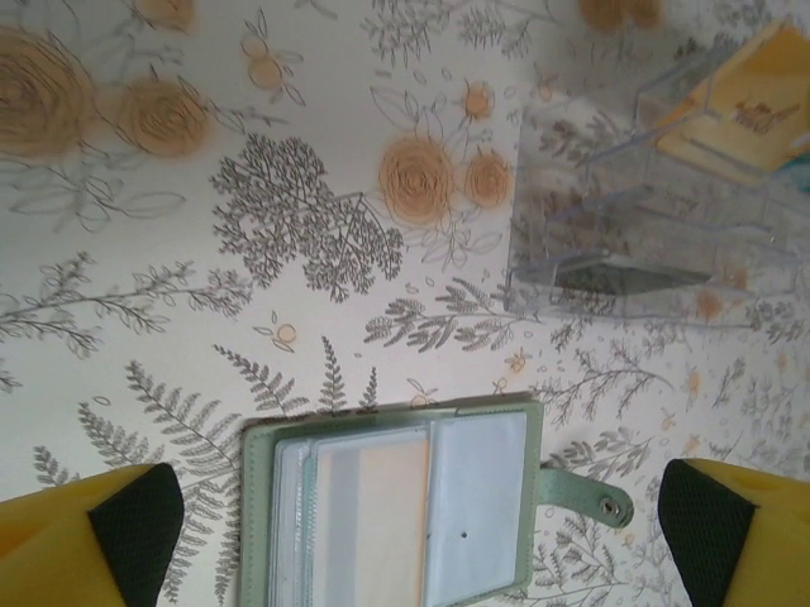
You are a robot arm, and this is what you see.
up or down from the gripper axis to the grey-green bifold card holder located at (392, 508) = down
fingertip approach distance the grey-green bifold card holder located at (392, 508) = 8.9 centimeters
